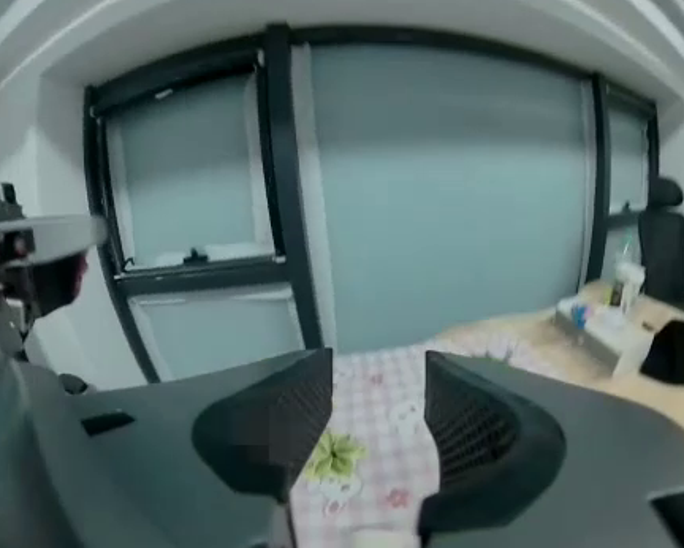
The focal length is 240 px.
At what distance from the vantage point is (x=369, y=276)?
3.360 ft

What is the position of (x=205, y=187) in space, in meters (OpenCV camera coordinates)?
(-0.550, -0.317, 0.866)

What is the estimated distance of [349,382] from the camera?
56.6cm

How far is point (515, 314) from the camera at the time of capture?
3.732 ft

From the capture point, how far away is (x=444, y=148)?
822 mm

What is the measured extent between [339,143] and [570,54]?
122.9 centimetres

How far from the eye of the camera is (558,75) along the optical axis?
64.1cm

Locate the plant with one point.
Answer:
(336, 453)

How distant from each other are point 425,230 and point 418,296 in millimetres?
313

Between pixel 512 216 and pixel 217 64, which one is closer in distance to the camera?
pixel 217 64

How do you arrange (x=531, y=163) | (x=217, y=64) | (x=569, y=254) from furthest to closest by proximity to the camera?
(x=569, y=254) > (x=531, y=163) > (x=217, y=64)

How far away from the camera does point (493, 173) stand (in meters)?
0.85

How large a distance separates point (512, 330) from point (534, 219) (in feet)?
2.36

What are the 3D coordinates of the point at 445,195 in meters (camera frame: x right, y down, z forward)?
(0.430, -0.323, 0.895)

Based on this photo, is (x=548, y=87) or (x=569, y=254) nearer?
(x=548, y=87)

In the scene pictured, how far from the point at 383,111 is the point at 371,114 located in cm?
5.2

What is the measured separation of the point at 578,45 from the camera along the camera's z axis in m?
0.42

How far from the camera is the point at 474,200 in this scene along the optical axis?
90.1cm
